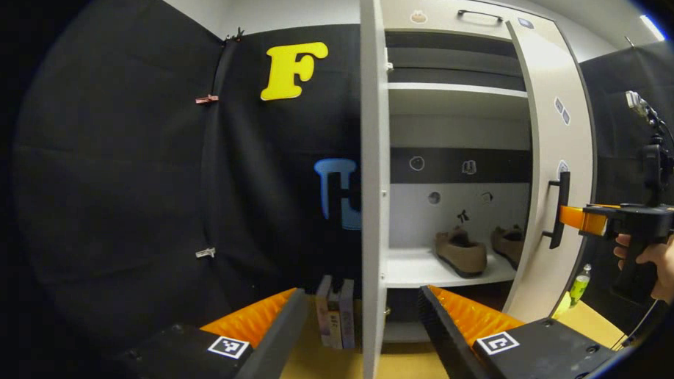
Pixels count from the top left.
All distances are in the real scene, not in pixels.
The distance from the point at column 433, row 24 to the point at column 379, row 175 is 51 cm.
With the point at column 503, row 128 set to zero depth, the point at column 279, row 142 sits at 30 cm.
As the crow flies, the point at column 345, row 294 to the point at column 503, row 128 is 72 cm.
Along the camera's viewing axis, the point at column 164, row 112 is 63 cm out.
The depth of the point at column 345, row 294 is 52 cm.
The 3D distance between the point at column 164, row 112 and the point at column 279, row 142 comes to 48 cm.
